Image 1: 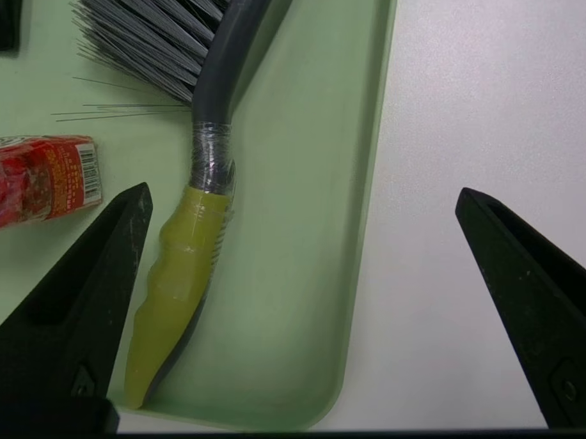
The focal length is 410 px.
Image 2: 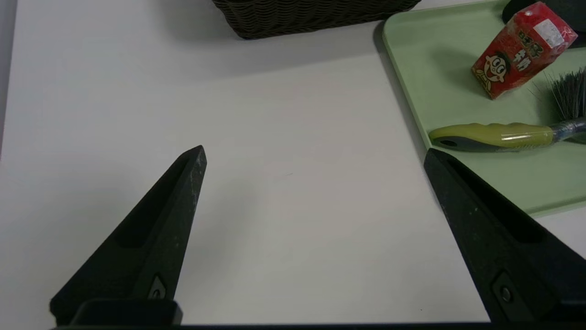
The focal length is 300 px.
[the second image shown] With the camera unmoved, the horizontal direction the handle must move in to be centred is left.
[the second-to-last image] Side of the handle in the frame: left.
